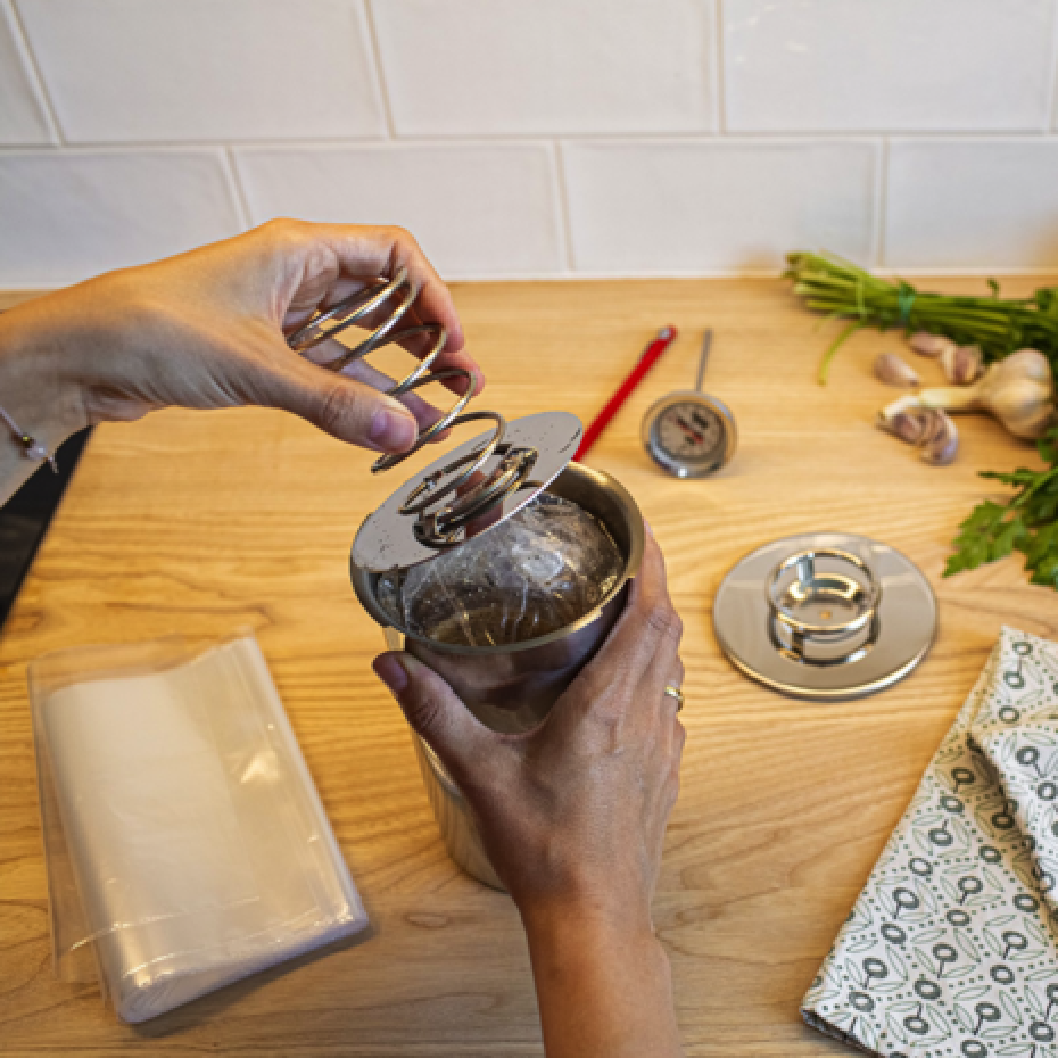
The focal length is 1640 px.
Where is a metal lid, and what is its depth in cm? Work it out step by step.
Location: (467, 490)
Endpoints: (353, 560), (579, 419)
Apparent span = √((579 - 353)² + (560 - 419)²) = 266 px
Physical span ≈ 9.2 cm
Distance = focal length · physical span / apparent span = 1640 · 9.2 / 266 = 56.7 cm
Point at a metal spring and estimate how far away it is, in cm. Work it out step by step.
Location: (442, 485)
Endpoints: (353, 294), (483, 515)
Apparent span = √((483 - 353)² + (515 - 294)²) = 256 px
Physical span ≈ 8.9 cm
Distance = focal length · physical span / apparent span = 1640 · 8.9 / 256 = 57.0 cm
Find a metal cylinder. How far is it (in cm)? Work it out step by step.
Location: (515, 665)
Endpoints: (433, 811), (615, 483)
Apparent span = √((615 - 433)² + (811 - 483)²) = 375 px
Physical span ≈ 13.1 cm
Distance = focal length · physical span / apparent span = 1640 · 13.1 / 375 = 57.3 cm
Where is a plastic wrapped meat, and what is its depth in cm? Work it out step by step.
Location: (508, 579)
Endpoints: (394, 615), (615, 544)
Apparent span = √((615 - 394)² + (615 - 544)²) = 232 px
Physical span ≈ 8.2 cm
Distance = focal length · physical span / apparent span = 1640 · 8.2 / 232 = 58.0 cm
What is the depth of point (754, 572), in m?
0.765
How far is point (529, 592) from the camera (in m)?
0.573
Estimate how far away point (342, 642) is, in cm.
76.0
